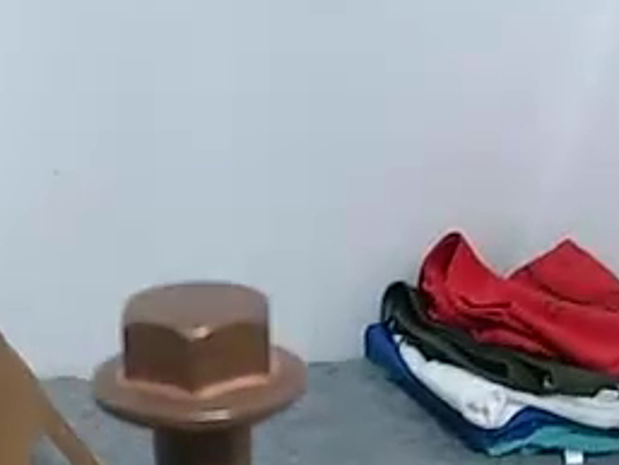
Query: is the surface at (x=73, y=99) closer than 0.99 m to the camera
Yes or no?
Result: Yes
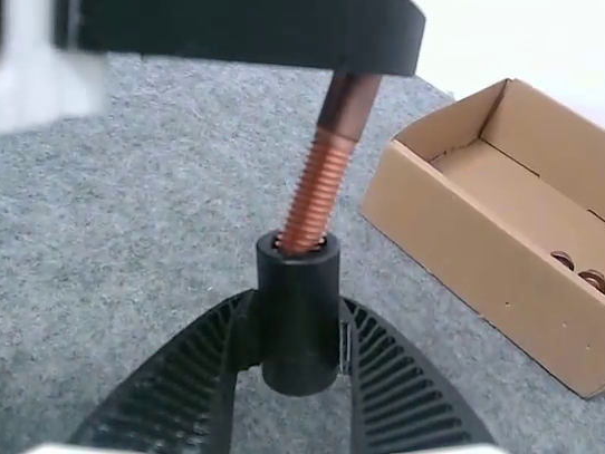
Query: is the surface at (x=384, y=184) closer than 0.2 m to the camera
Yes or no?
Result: No
